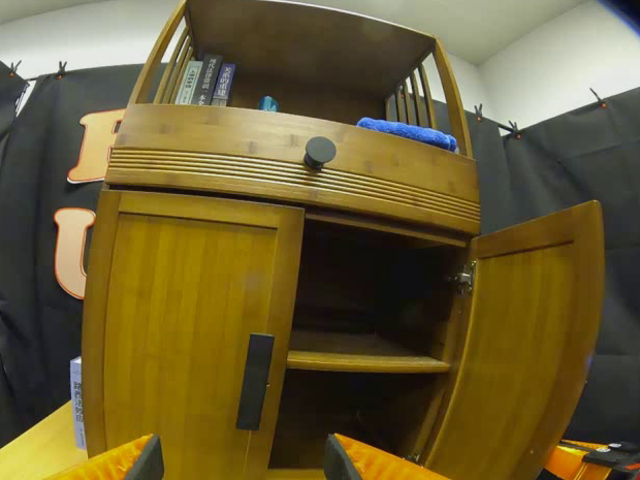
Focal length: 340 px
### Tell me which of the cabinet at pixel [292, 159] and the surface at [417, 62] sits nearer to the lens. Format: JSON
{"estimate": "cabinet at pixel [292, 159]"}

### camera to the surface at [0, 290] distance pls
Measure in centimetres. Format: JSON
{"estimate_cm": 69.6}

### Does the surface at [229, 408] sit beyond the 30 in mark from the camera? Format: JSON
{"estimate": false}

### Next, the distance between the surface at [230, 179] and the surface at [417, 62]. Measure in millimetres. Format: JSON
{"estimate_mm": 656}

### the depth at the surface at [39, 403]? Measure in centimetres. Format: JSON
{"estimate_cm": 74.4}

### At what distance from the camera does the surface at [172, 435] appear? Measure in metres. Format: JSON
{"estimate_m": 0.354}

